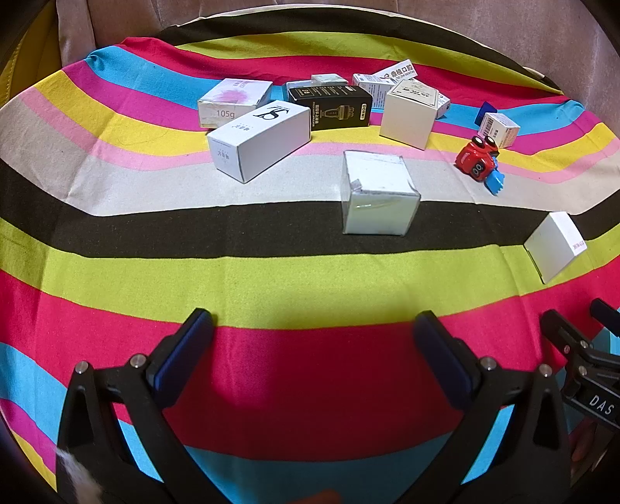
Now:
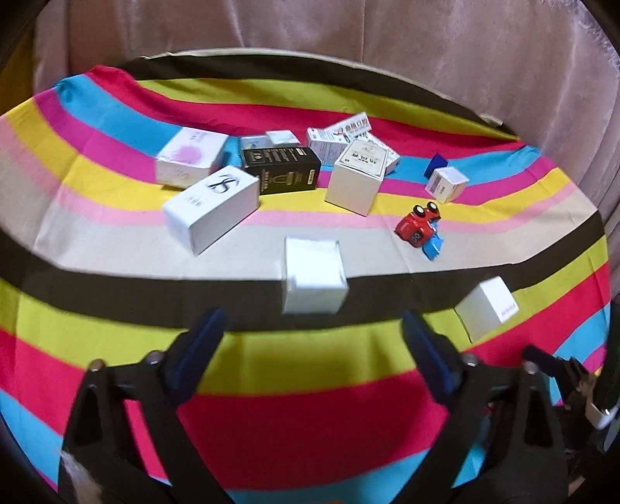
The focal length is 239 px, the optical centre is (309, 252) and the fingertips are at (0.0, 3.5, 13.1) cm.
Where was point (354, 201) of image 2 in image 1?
[410, 134]
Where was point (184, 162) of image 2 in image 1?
[229, 102]
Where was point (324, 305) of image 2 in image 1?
[390, 224]
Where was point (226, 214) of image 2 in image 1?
[276, 141]
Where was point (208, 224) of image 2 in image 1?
[258, 150]
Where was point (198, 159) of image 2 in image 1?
[243, 100]
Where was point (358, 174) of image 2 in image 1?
[412, 103]
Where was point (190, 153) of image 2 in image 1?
[234, 95]
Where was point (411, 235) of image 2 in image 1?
[473, 167]
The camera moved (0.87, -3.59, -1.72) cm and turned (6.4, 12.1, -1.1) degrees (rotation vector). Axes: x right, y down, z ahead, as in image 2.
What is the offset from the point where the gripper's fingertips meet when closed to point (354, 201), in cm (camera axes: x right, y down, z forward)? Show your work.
Same point in image 1: (410, 134)
Lens distortion: too large to triangulate
Estimated depth ~ 23.6 cm
Right of the camera ~ 4.6 cm
Down from the camera ~ -5.2 cm
Offset = (right, down, depth) - fingertips = (4.6, -5.2, 23.6) - (0.0, 3.5, 13.1) = (4.6, -8.7, 10.5) cm
If I closed now, would that point be between the fingertips? no
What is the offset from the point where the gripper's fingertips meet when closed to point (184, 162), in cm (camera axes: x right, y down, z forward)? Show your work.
Same point in image 1: (229, 102)
Lens distortion: too large to triangulate
Estimated depth ~ 19.7 cm
Right of the camera ~ -12.1 cm
Down from the camera ~ -8.7 cm
Offset = (right, down, depth) - fingertips = (-12.1, -8.7, 19.7) - (0.0, 3.5, 13.1) = (-12.1, -12.2, 6.6) cm
If I closed now, would that point be between the fingertips? no
